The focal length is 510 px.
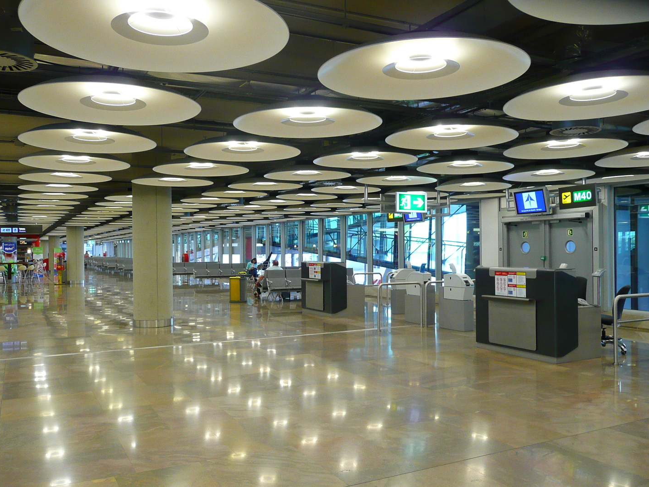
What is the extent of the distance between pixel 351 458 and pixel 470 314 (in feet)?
26.0

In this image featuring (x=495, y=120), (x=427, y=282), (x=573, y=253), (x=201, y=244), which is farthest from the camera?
(x=201, y=244)

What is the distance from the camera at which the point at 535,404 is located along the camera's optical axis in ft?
19.0

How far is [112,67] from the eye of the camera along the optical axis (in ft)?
21.8

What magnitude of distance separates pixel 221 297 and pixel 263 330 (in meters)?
9.17

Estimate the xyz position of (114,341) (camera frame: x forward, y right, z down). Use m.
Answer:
(10.02, -4.16, 1.94)

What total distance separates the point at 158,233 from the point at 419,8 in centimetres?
928

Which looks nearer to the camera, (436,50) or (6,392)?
(436,50)

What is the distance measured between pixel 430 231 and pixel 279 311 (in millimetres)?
9822

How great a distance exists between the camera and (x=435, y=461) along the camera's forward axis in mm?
4157

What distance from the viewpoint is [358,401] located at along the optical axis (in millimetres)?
5852

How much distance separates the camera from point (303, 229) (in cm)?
3338

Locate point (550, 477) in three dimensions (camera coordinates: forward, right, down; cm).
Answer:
(385, 168, 174)

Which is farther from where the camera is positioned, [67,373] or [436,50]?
[67,373]

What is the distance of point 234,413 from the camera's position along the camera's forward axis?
537cm

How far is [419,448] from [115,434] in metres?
2.78

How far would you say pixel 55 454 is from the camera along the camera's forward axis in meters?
4.24

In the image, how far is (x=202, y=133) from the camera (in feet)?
34.1

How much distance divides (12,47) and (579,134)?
25.7 ft

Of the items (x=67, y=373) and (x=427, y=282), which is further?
(x=427, y=282)

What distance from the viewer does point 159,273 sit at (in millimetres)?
12540

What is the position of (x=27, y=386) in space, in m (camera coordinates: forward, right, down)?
(6.55, -3.87, 1.86)

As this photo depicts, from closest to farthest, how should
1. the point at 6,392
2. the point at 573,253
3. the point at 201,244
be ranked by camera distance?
1. the point at 6,392
2. the point at 573,253
3. the point at 201,244
